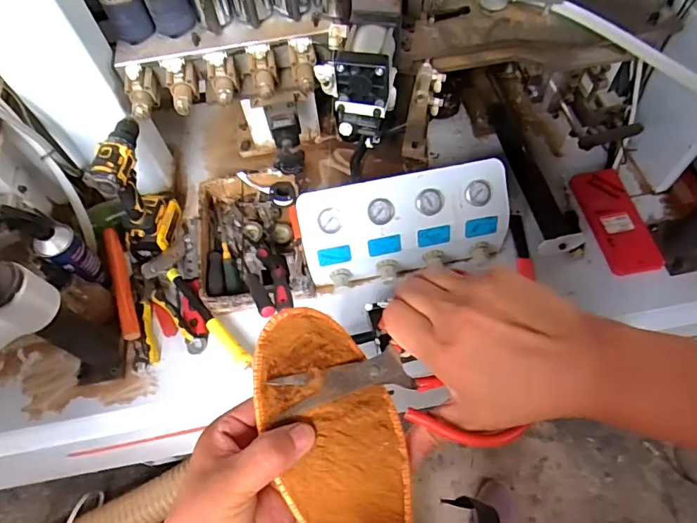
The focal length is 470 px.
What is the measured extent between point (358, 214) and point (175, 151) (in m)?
0.57

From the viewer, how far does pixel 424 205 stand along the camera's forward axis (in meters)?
0.86

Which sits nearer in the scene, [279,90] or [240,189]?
[279,90]

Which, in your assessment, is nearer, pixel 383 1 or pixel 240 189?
pixel 383 1

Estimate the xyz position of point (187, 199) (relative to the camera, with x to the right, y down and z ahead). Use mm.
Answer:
(-374, -145, 1102)

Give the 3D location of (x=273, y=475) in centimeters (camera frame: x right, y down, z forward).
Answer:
(-4.2, 12.1, 26.8)

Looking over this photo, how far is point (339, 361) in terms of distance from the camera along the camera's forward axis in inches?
12.43

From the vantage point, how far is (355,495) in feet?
0.94

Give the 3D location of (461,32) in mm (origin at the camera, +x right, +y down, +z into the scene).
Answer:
(191, -385, 796)

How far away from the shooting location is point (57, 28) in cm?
73.0

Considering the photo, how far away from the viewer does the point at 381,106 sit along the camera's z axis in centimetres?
73.1

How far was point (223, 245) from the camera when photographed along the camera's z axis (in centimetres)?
100.1

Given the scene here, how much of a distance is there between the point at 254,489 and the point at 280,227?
77.9 cm

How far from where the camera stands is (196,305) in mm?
944

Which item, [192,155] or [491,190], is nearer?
[491,190]

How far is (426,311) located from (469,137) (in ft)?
3.10

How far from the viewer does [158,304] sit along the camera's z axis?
0.94m

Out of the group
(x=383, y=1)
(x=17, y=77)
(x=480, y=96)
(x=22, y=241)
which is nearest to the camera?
(x=383, y=1)

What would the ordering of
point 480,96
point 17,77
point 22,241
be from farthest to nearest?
point 480,96, point 22,241, point 17,77

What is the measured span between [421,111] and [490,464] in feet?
4.08

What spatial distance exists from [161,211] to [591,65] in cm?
88.4

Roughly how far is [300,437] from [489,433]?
4.60 inches

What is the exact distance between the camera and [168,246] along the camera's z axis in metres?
1.02
